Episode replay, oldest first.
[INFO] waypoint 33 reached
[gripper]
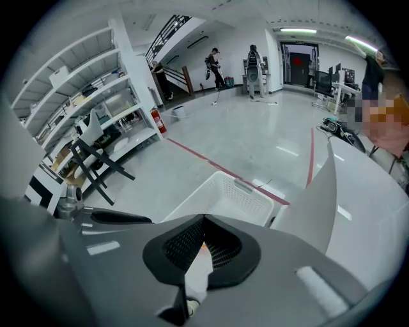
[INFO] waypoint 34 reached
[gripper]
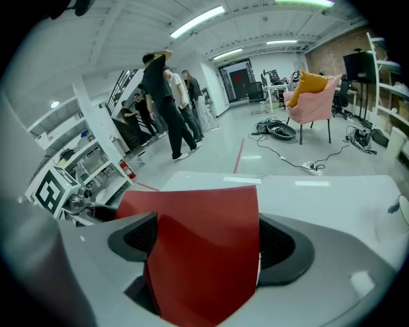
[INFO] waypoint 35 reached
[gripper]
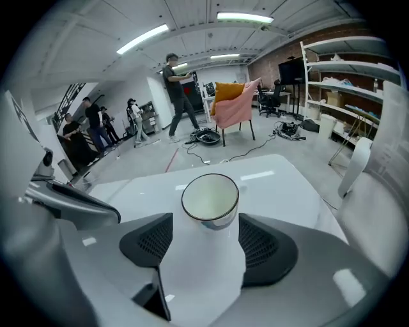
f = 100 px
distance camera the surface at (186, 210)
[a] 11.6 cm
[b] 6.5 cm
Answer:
[a] 11.6 cm
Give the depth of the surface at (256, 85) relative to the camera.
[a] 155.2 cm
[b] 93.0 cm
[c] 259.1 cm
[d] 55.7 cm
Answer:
[b] 93.0 cm
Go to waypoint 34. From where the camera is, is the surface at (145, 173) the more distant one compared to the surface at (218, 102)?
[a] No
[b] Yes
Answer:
[a] No
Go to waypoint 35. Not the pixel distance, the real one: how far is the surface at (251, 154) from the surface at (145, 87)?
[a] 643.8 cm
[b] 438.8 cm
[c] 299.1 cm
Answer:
[b] 438.8 cm
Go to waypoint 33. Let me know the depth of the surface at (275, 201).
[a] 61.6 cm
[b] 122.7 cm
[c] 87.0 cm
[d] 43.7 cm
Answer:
[d] 43.7 cm
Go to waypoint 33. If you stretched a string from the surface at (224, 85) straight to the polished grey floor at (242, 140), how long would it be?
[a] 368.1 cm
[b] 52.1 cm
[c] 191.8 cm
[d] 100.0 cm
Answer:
[a] 368.1 cm
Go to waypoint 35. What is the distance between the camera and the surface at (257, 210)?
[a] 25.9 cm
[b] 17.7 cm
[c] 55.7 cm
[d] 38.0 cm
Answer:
[b] 17.7 cm
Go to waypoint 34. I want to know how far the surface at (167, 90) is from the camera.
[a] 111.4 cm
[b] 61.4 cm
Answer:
[a] 111.4 cm
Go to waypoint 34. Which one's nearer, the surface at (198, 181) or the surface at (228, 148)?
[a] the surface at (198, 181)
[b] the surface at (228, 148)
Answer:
[a] the surface at (198, 181)
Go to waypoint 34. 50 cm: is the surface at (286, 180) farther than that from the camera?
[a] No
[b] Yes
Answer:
[a] No
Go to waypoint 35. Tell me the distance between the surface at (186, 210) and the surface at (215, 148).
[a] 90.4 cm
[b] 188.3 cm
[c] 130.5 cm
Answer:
[c] 130.5 cm
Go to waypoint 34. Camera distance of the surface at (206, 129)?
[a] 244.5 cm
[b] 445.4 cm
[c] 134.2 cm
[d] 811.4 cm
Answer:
[a] 244.5 cm
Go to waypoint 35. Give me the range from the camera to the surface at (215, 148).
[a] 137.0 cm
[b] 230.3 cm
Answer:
[a] 137.0 cm
